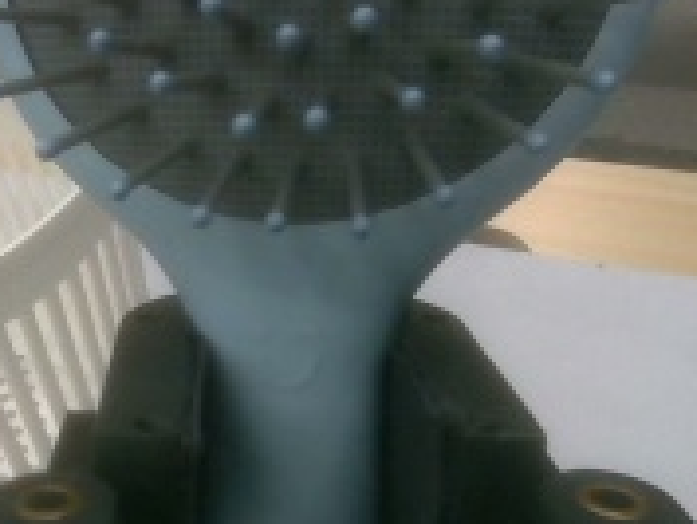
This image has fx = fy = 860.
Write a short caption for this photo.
Blue-grey hairbrush between black gripper jaws

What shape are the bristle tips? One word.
Round

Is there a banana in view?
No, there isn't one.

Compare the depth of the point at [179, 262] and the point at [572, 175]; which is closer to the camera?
point at [179, 262]

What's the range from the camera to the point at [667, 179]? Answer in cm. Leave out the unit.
41.1

